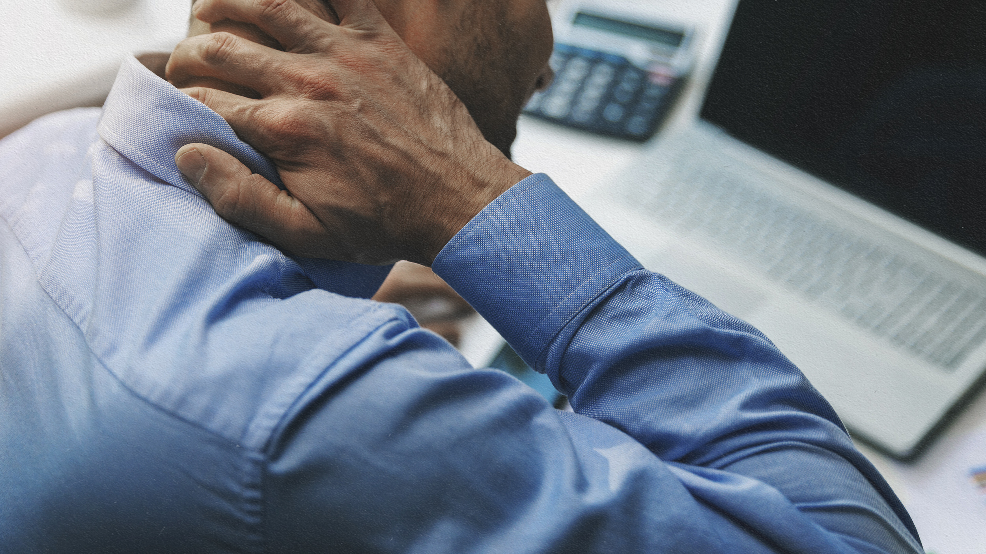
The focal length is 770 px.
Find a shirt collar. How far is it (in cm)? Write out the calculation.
Position in the image: (187, 121)
Edge pixels: (114, 86), (375, 291)
Apparent span = sqrt((375 - 114)^2 + (291 - 86)^2) = 332 px
Physical span: about 16.9 cm
Distance from the camera = focal length * physical span / apparent span = 770 * 16.9 / 332 = 39.2 cm
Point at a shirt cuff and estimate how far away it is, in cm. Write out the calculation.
Position in the image: (533, 264)
Edge pixels: (448, 282), (619, 244)
Apparent span = sqrt((619 - 448)^2 + (282 - 244)^2) = 175 px
Physical span: about 9.5 cm
Distance from the camera = focal length * physical span / apparent span = 770 * 9.5 / 175 = 41.8 cm
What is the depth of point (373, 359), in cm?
33.0
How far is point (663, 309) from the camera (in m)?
0.41
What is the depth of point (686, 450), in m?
0.39
